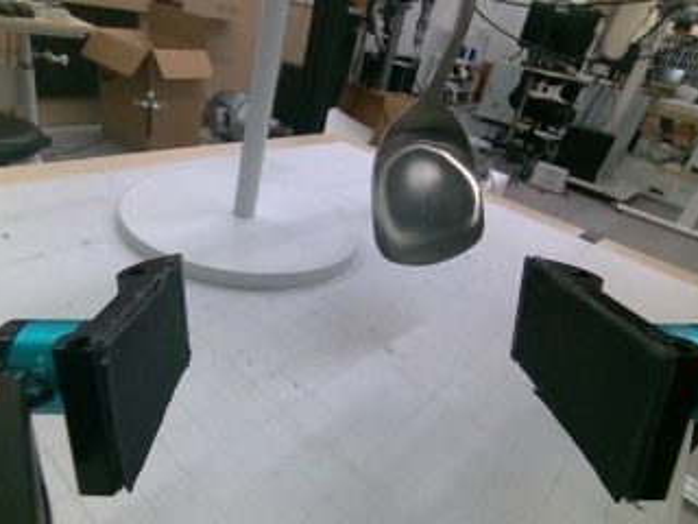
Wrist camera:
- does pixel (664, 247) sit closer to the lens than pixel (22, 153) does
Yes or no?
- No
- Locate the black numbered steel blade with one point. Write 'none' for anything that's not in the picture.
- none
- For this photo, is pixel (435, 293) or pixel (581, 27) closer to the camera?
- Pixel (435, 293) is in front.
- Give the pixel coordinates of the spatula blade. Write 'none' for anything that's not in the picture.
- (426, 197)
